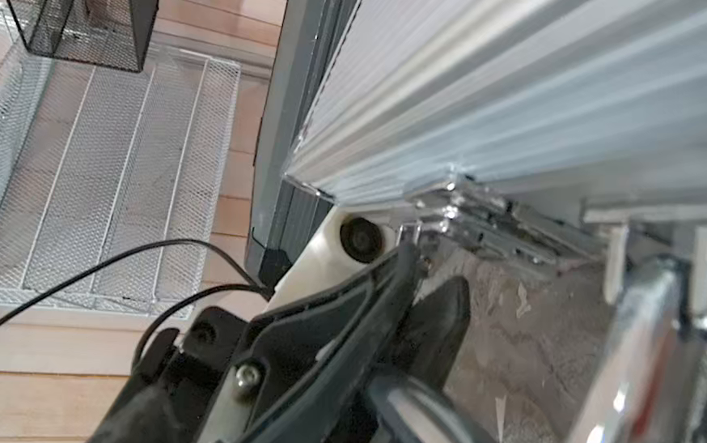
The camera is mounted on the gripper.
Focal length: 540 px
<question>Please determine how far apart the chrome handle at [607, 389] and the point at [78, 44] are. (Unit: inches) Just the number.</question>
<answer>31.8</answer>
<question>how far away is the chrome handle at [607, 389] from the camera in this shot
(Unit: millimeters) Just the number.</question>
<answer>69</answer>
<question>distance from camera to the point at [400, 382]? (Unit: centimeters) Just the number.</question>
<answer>13.0</answer>
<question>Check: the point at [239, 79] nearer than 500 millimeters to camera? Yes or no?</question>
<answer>No.</answer>
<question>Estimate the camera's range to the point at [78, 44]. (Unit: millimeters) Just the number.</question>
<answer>742</answer>
